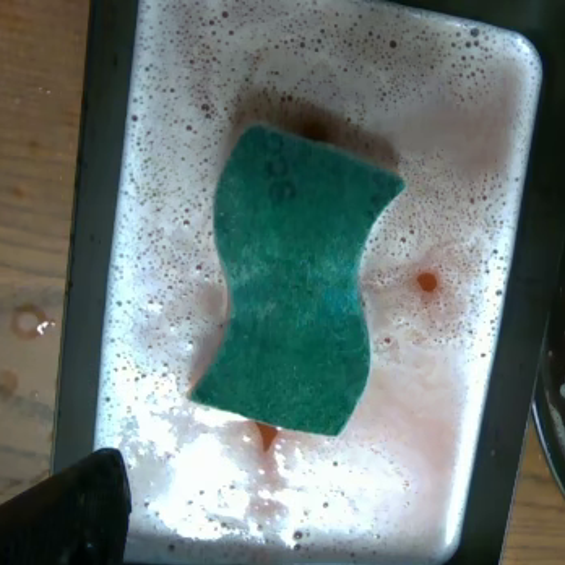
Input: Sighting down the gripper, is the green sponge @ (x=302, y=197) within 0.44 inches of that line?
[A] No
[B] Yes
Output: A
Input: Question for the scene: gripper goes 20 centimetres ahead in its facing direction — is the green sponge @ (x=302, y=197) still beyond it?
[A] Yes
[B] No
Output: B
